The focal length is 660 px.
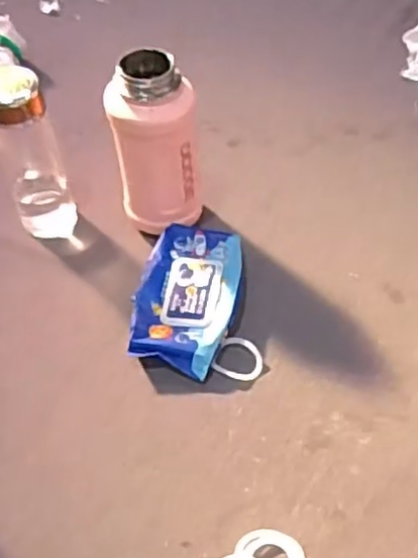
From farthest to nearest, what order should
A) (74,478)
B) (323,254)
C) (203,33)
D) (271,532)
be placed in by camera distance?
(203,33) > (323,254) > (74,478) > (271,532)

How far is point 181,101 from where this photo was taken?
0.775 m

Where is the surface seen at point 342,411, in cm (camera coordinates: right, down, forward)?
(14.7, 14.6, 70.9)

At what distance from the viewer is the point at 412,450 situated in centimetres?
67.7

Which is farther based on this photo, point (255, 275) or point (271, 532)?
point (255, 275)

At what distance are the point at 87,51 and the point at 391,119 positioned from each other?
0.522 meters

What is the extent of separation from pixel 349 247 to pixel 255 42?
1.568 ft

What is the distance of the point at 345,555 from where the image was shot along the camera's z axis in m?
0.602

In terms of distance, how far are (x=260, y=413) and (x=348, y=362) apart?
0.118 metres

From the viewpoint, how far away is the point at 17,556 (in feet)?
2.033

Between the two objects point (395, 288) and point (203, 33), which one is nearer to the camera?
point (395, 288)

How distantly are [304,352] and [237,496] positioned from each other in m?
0.193

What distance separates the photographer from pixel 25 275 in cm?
86.1

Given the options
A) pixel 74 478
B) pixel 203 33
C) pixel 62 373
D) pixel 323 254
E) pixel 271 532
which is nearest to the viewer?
pixel 271 532

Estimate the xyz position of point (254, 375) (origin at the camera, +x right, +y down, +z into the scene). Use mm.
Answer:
(52, 109, 741)

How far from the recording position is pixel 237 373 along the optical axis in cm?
74.1

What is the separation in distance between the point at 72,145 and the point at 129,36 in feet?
0.907

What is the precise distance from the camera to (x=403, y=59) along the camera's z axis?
1148 mm

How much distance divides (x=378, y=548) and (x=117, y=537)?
0.255m

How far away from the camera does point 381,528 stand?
0.619 metres

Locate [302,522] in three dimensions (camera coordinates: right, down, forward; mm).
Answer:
(91, 239, 624)

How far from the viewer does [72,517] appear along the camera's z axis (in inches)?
25.55

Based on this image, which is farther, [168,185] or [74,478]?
[168,185]
